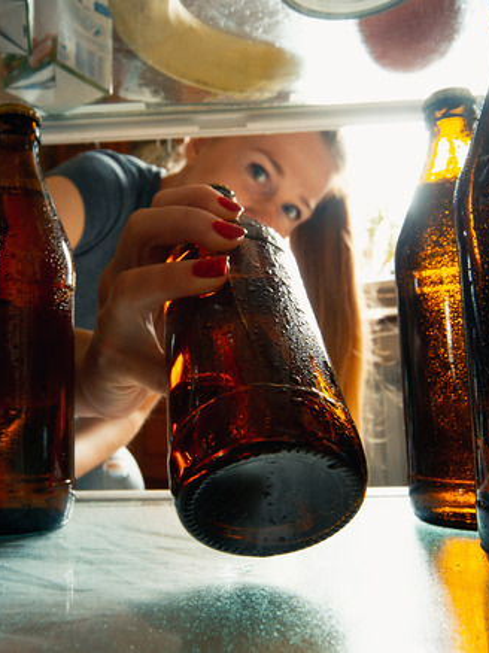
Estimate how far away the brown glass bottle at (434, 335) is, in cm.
56.1
